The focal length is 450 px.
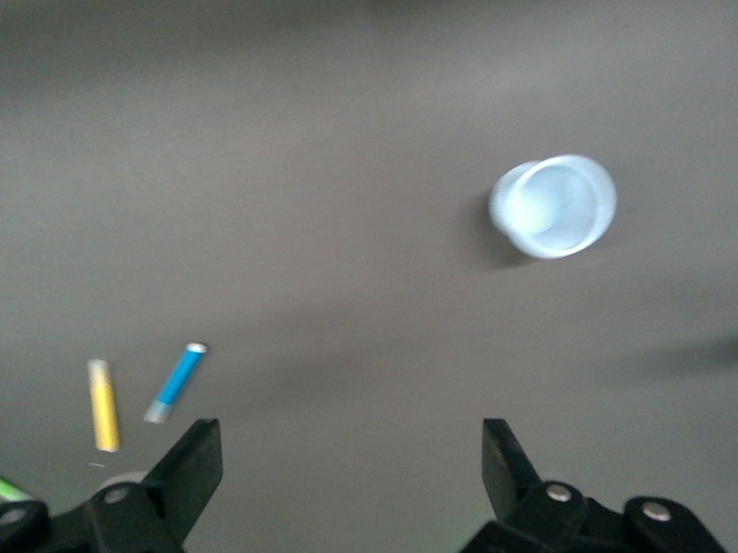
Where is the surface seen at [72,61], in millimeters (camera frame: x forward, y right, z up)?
(494, -335, 243)

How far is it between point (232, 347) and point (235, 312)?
4.6 centimetres

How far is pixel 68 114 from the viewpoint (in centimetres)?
50.7

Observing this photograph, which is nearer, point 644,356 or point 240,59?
point 240,59

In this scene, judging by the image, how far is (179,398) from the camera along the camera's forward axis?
57.8cm

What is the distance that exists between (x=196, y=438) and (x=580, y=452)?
1.802ft

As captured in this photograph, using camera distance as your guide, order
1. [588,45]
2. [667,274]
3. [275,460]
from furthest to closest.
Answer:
[275,460]
[667,274]
[588,45]

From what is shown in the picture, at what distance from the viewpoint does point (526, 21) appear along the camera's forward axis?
45.8cm

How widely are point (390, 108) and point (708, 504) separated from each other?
2.041 feet

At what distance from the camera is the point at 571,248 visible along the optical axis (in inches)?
16.67

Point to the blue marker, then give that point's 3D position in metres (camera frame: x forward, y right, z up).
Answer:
[177, 383], at (0.565, -0.248, -0.133)

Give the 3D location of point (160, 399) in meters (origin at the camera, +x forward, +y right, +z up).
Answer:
(0.575, -0.273, -0.157)

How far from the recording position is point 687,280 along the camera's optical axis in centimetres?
50.3

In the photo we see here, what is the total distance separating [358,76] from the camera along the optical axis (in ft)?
1.57

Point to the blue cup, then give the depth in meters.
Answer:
[554,204], 0.478 meters

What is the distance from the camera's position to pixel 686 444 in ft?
1.78

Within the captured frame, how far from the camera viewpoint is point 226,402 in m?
0.58

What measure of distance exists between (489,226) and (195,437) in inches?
16.79

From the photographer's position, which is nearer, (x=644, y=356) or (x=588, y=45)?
(x=588, y=45)
